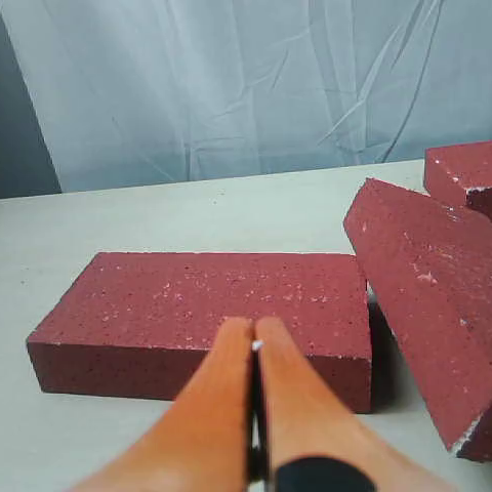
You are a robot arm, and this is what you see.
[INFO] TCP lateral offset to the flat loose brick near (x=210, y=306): 2.9 centimeters left
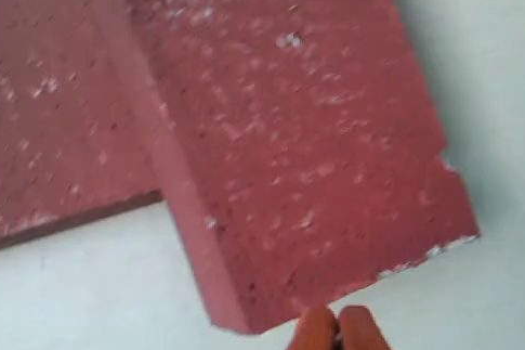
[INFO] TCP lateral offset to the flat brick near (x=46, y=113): 12.2 centimeters left
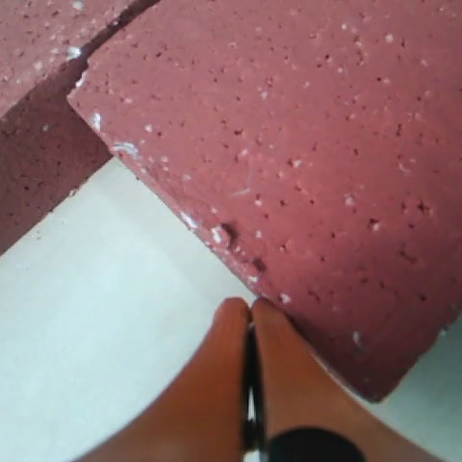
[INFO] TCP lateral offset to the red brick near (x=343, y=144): 2.3 centimeters right
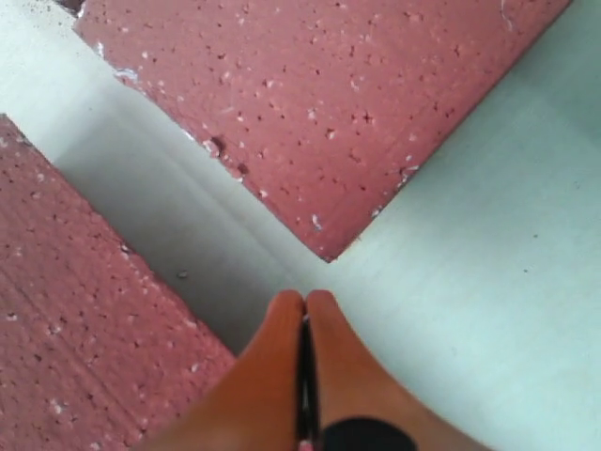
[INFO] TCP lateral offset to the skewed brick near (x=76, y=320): 6.5 centimeters left
